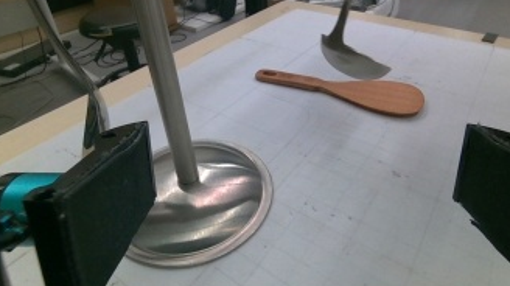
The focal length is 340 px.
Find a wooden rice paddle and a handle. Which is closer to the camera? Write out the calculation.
Wooden rice paddle: at (391, 98), depth ≈ 41.7 cm
Handle: at (269, 76), depth ≈ 46.6 cm
Compare the depths: 41.7 < 46.6
Closer to the camera: wooden rice paddle
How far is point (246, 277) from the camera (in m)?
0.242
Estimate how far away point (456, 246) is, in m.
0.259
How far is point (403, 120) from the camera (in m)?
0.394
